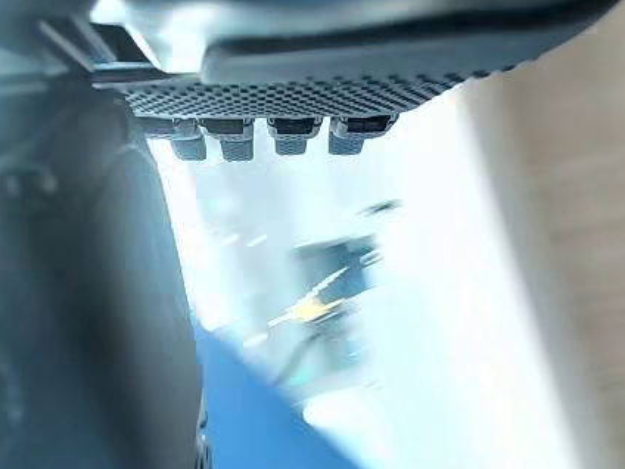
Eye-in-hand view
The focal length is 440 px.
### What's the camera's distance to the spot at pixel (414, 46)?
a: 2.3 inches b: 1.2 inches c: 0.7 inches
a

### What's the camera's distance to the spot at pixel (299, 93)?
a: 5.2 inches b: 3.0 inches c: 9.1 inches
b

### What's the camera's distance to the spot at pixel (199, 49)?
a: 0.8 inches b: 2.2 inches c: 3.5 inches d: 1.4 inches
b

### What's the camera's distance to the spot at pixel (134, 435)?
a: 2.5 inches b: 3.5 inches
a

### What's the camera's distance to the spot at pixel (154, 170)?
a: 2.6 inches b: 1.7 inches
a

### What's the camera's distance to the spot at pixel (124, 78)?
a: 3.5 inches b: 2.5 inches
b

### what depth is the spot at pixel (425, 81) at
a: 4.3 inches b: 2.8 inches
b

